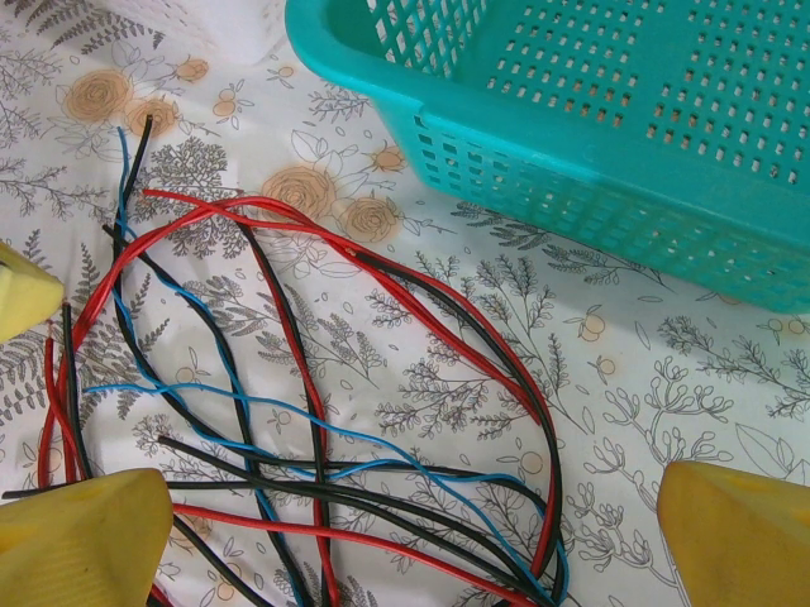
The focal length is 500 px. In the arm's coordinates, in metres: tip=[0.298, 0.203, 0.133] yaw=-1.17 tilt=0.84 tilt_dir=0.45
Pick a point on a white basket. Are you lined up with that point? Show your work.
White basket: at (234, 30)
Spot straight below the gripper: (427, 502)
Error right in the picture ~ -0.094 m
Error up in the picture ~ 0.228 m
Picture right, in the arm's axes = (cos(yaw), sin(yaw)) = (cos(-1.17), sin(-1.17)) = (0.390, -0.921)
Picture up, in the arm's axes = (-sin(yaw), cos(yaw)) = (0.921, 0.390)
Move = error right * picture right + error up * picture up = -0.094 * (0.390, -0.921) + 0.228 * (0.921, 0.390) = (0.173, 0.175) m
New position = tip + move = (0.298, 0.203) + (0.173, 0.175) = (0.471, 0.378) m
Length of the move = sqrt(0.173**2 + 0.175**2) = 0.246 m
Lined up (within 0.02 m)? 0.246 >= 0.02, so no
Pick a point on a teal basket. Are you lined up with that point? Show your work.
Teal basket: at (653, 151)
Spot straight below the gripper: (427, 502)
Error right in the picture ~ 0.066 m
Error up in the picture ~ 0.086 m
Picture right, in the arm's axes = (cos(yaw), sin(yaw)) = (cos(-1.17), sin(-1.17)) = (0.390, -0.921)
Picture up, in the arm's axes = (-sin(yaw), cos(yaw)) = (0.921, 0.390)
Move = error right * picture right + error up * picture up = 0.066 * (0.390, -0.921) + 0.086 * (0.921, 0.390) = (0.105, -0.027) m
New position = tip + move = (0.298, 0.203) + (0.105, -0.027) = (0.403, 0.176) m
Length of the move = sqrt(0.105**2 + (-0.027)**2) = 0.108 m
Lined up (within 0.02 m)? 0.108 >= 0.02, so no
